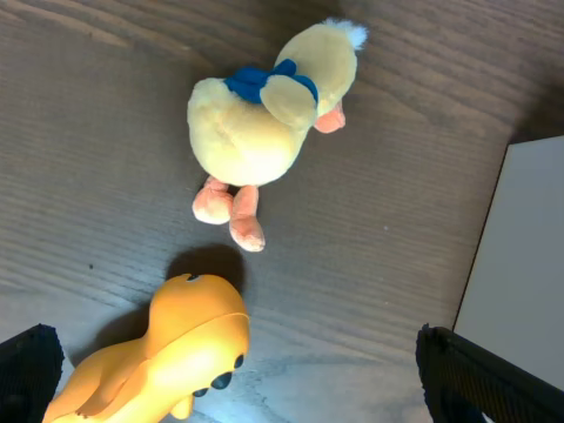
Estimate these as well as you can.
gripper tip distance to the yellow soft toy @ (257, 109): 0.143 metres.
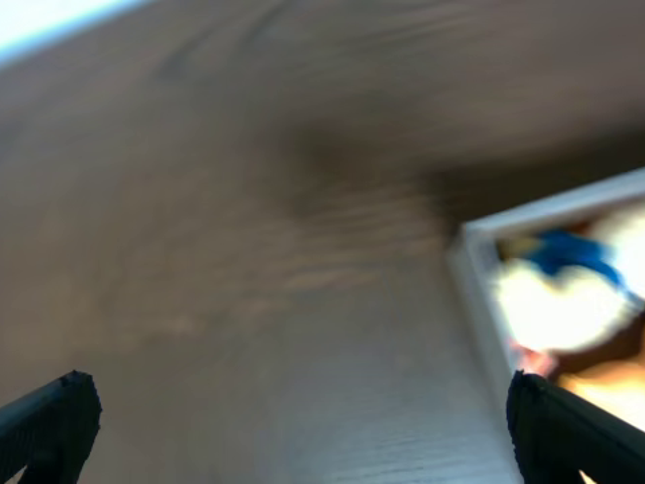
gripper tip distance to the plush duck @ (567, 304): 0.290 metres.
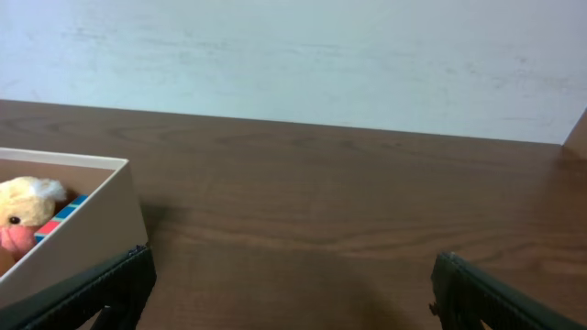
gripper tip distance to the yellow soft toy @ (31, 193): 0.259 metres.
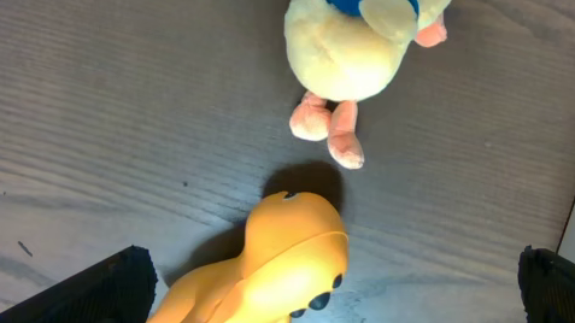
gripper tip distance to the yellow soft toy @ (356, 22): 0.144 metres.
